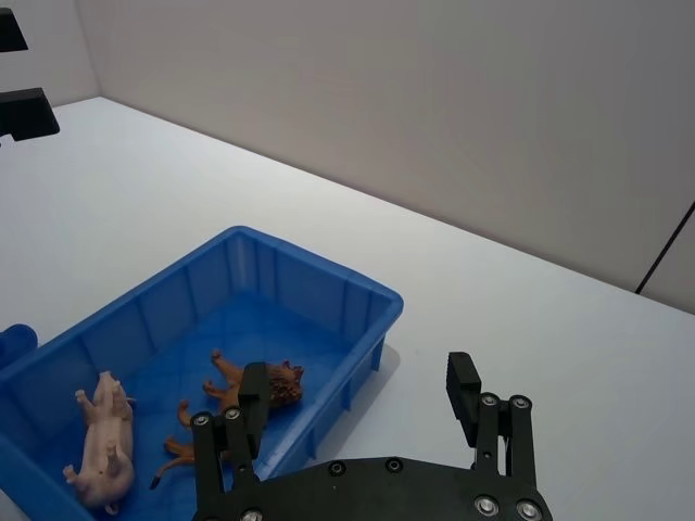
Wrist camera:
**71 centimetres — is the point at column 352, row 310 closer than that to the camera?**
Yes

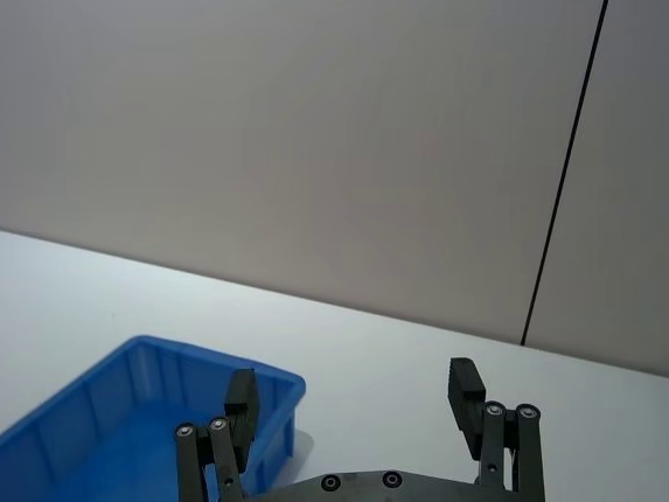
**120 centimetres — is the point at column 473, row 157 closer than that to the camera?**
Yes

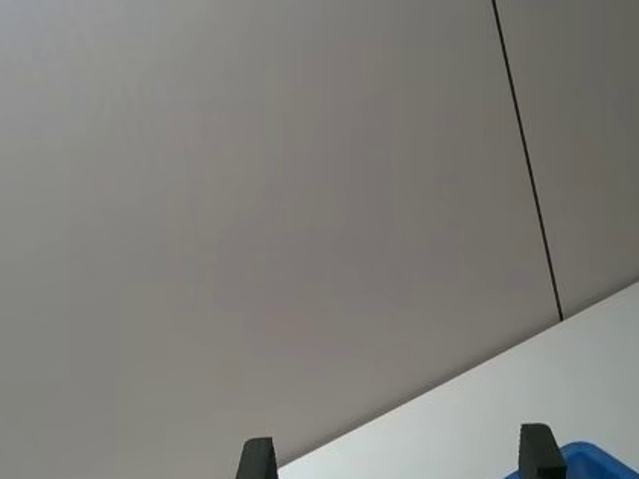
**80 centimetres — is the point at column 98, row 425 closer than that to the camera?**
Yes

